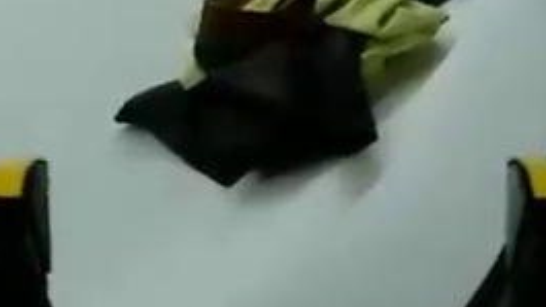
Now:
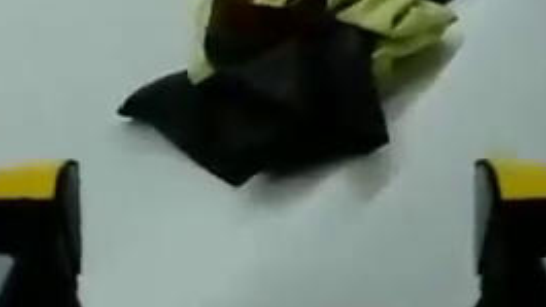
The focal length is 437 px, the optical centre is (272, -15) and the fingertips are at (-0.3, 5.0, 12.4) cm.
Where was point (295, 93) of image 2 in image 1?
[283, 95]
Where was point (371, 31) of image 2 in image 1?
[359, 33]
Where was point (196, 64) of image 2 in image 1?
[188, 71]
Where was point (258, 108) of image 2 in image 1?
[247, 110]
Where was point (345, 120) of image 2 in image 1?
[332, 119]
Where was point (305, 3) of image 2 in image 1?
[293, 7]
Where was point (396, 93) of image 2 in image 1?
[386, 94]
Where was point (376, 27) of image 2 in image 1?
[363, 28]
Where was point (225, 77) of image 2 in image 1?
[215, 81]
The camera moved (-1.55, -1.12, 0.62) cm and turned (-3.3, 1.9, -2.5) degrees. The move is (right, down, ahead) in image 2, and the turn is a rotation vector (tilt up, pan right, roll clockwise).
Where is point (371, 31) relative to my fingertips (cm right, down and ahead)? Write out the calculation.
Same point in image 1: (359, 33)
Lens distortion: small
Without the rotation = (359, 33) rotated by (3.3, -1.9, 2.5) degrees = (342, 11)
Disparity in x = 342 − 371 = -29 px
Pixels from centre = 342 − 272 = 70 px
Depth = (focal length × move right − pixels from centre × move ahead) ÷ disparity = (437 × (-1.55) − 70 × 0.62) ÷ (-29) = (-677.35 − 43.4) ÷ (-29) = -720.75 ÷ (-29) = 24.9 cm
Right of the camera ≈ 5.8 cm
Down from the camera ≈ 2.7 cm
Offset = (right, down, depth) − fingertips = (5.8, 2.7, 24.9) − (-0.3, 5.0, 12.4) = (6.1, -2.3, 12.5) cm
Would the fingertips close on that exact spot? no
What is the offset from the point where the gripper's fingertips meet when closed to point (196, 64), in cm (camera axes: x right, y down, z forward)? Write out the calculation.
Same point in image 1: (188, 71)
Lens distortion: small
Without the rotation = (188, 71) rotated by (3.3, -1.9, 2.5) degrees = (171, 42)
Disparity in x = 171 − 196 = -25 px
Pixels from centre = 171 − 272 = -101 px
Depth = (focal length × move right − pixels from centre × move ahead) ÷ disparity = (437 × (-1.55) − (-101) × 0.62) ÷ (-25) = (-677.35 − (-62.62)) ÷ (-25) = -614.73 ÷ (-25) = 24.6 cm
Right of the camera ≈ -4.3 cm
Down from the camera ≈ 4.6 cm
Offset = (right, down, depth) − fingertips = (-4.3, 4.6, 24.6) − (-0.3, 5.0, 12.4) = (-4.0, -0.4, 12.2) cm
Would the fingertips close on that exact spot? no
